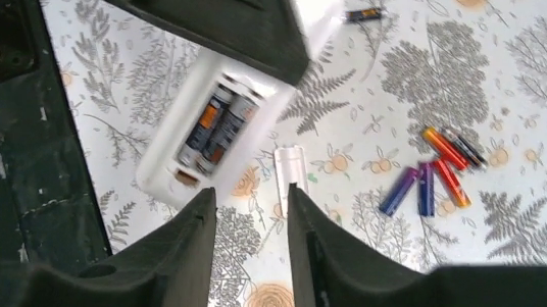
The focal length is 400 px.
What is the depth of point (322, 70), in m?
0.331
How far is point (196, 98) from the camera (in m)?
0.185
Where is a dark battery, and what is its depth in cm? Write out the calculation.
Pixel: (219, 100)
Endpoints: (184, 163), (227, 88)
Span in pixels = √((227 − 184)² + (163 − 88)²) = 86 px
True span ≈ 4.3 cm
Distance = focal length × true span / span in pixels = 400 × 4.3 / 86 = 20.0 cm
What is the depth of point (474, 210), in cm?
32.0
